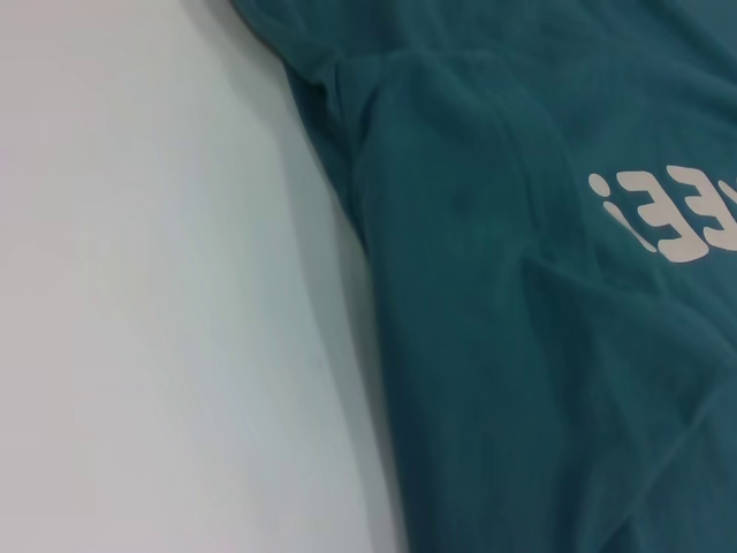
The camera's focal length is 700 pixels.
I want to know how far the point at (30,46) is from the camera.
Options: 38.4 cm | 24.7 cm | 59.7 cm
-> 24.7 cm
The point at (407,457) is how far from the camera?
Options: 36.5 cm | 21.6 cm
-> 21.6 cm
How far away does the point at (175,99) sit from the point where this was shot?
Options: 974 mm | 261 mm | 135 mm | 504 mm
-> 261 mm
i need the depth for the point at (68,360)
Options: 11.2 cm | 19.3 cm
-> 19.3 cm
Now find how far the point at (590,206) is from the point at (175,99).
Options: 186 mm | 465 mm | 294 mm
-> 186 mm
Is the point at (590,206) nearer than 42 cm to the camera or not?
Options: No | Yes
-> Yes
